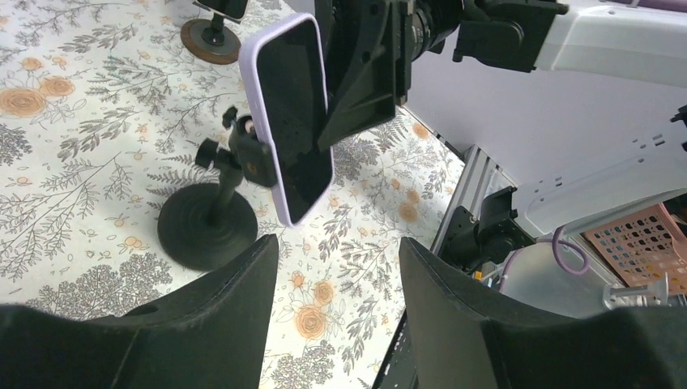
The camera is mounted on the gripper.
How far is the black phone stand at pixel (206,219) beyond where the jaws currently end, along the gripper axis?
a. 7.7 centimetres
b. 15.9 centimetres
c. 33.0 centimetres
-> b
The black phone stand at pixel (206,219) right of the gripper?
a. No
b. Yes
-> a
